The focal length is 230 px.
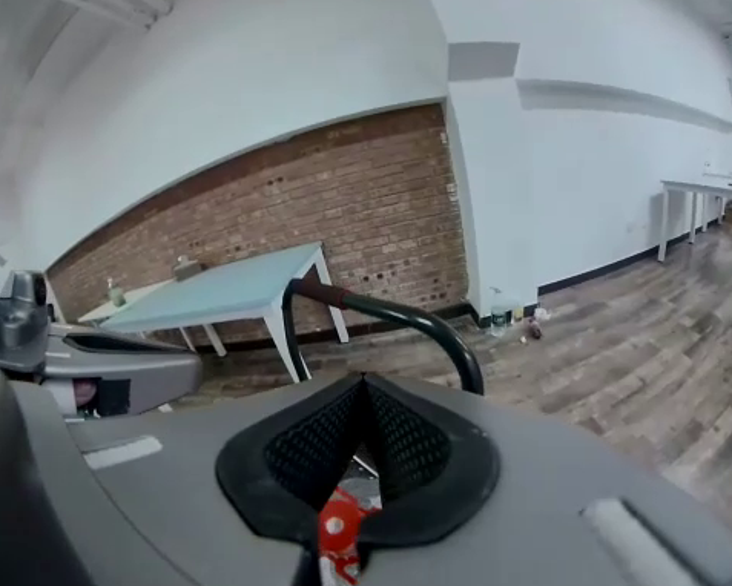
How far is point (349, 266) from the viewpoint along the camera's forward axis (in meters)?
1.470

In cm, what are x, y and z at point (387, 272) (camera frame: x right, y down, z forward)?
(14.0, -13.3, 148.0)

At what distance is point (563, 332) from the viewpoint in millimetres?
1129

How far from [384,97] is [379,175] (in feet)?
1.429

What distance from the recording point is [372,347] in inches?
60.70

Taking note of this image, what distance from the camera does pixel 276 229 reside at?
138.1cm

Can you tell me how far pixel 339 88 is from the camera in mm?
911

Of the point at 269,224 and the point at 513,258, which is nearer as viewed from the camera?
the point at 513,258

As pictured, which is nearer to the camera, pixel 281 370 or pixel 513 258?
pixel 513 258

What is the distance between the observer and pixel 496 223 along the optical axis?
3.705ft

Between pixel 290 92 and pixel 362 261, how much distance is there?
107.8 centimetres

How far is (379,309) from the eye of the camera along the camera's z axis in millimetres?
319

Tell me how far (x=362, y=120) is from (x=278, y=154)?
545mm

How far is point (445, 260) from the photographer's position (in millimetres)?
1432

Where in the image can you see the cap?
(339, 528)

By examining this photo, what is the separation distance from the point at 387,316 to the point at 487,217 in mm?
1116

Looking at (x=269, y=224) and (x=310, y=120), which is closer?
(x=310, y=120)

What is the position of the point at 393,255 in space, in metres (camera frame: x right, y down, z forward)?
(0.176, -0.236, 1.432)
